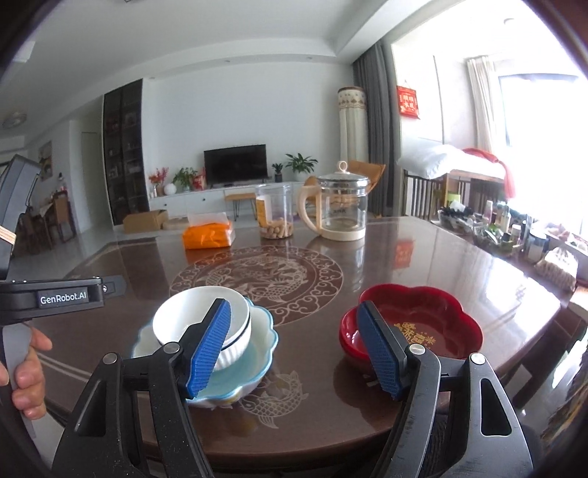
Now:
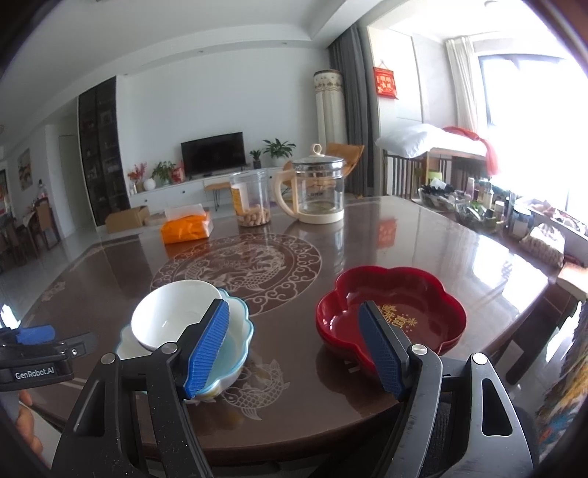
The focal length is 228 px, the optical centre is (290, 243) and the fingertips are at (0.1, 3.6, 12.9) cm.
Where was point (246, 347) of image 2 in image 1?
[270, 357]
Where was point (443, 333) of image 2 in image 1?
[460, 352]
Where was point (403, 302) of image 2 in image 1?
[423, 321]
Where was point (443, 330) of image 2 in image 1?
[459, 349]
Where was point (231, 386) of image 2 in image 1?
[250, 394]
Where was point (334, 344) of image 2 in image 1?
[356, 358]
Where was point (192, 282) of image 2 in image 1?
[217, 289]
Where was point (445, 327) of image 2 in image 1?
[461, 346]
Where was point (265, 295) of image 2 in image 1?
[287, 307]
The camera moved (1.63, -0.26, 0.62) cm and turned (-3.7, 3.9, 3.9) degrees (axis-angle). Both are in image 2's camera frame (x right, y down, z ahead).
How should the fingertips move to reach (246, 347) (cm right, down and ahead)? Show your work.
In image 1: (270, 357)
Lens distortion: too large to triangulate
Estimated depth ≈ 20.7 cm
Right of the camera ≈ -4.4 cm
Down from the camera ≈ 10.4 cm
Offset = (right, down, depth) - fingertips = (-4.4, 10.4, 20.7) - (0.1, 3.6, 12.9) = (-4.5, 6.8, 7.8) cm
Between the fingers? no
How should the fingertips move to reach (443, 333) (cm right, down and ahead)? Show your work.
In image 1: (460, 352)
Lens distortion: too large to triangulate
Estimated depth ≈ 21.9 cm
Right of the camera ≈ 19.0 cm
Down from the camera ≈ 11.1 cm
Offset = (right, down, depth) - fingertips = (19.0, 11.1, 21.9) - (0.1, 3.6, 12.9) = (18.9, 7.5, 9.0) cm
Between the fingers? no
